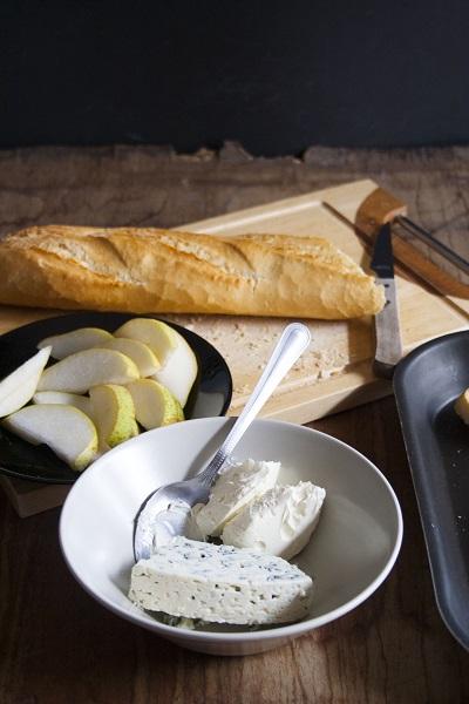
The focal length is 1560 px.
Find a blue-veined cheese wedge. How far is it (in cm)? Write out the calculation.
Location: (221, 583)
Endpoints: (131, 574), (312, 593)
Apparent size = √((312 - 131)² + (593 - 574)²) = 182 px
Physical size ≈ 10.3 cm
Distance = focal length × physical size / apparent size = 1560 × 10.3 / 182 = 88.3 cm
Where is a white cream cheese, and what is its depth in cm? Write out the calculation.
Location: (277, 520)
Endpoints: (225, 543), (325, 495)
Apparent size = √((325 - 225)² + (543 - 495)²) = 111 px
Physical size ≈ 6.6 cm
Distance = focal length × physical size / apparent size = 1560 × 6.6 / 111 = 92.8 cm
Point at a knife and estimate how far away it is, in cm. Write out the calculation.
Location: (389, 309)
Endpoints: (385, 224), (388, 378)
Apparent size = √((388 - 385)² + (378 - 224)²) = 154 px
Physical size ≈ 11.8 cm
Distance = focal length × physical size / apparent size = 1560 × 11.8 / 154 = 119.5 cm
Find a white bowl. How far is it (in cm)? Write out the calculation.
Location: (175, 458)
Endpoints: (62, 516), (400, 526)
Apparent size = √((400 - 62)² + (526 - 516)²) = 338 px
Physical size ≈ 20.6 cm
Distance = focal length × physical size / apparent size = 1560 × 20.6 / 338 = 95.1 cm
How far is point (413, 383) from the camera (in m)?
1.11
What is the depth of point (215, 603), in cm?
88.1
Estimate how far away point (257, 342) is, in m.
1.22
